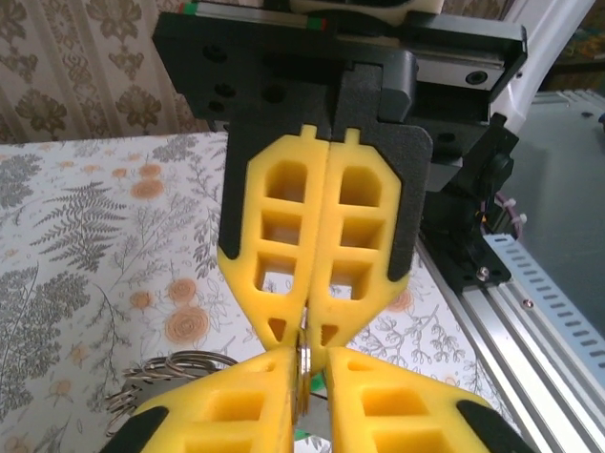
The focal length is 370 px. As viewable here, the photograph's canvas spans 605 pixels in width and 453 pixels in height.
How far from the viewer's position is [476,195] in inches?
14.91

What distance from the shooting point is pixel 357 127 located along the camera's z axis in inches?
3.73

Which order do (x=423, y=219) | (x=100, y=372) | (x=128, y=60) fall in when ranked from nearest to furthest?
(x=100, y=372) → (x=423, y=219) → (x=128, y=60)

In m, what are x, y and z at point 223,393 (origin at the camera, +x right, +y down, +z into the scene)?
(-0.015, 0.032, 0.071)

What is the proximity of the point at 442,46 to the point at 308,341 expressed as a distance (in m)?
0.091

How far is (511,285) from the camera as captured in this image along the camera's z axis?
15.59 inches

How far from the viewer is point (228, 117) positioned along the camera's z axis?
0.127m

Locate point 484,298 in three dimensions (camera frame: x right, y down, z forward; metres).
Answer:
(0.189, 0.074, 0.383)

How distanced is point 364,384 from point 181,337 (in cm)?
29.7

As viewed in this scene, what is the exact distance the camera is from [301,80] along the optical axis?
0.338ft

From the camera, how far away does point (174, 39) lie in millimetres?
97

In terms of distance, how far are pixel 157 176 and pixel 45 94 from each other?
237 millimetres

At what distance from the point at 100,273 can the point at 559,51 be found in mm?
475

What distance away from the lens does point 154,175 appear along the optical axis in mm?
503

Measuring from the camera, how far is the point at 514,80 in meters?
0.323

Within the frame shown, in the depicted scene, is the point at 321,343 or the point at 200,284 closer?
the point at 321,343

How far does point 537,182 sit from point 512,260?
185 millimetres

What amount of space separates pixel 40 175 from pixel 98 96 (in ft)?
0.526

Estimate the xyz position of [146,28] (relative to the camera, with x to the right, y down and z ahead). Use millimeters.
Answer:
(-219, -279, 519)

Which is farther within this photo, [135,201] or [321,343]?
[135,201]

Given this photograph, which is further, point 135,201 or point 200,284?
point 135,201

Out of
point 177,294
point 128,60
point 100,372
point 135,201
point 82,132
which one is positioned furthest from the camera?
point 82,132

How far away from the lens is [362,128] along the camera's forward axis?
95 millimetres
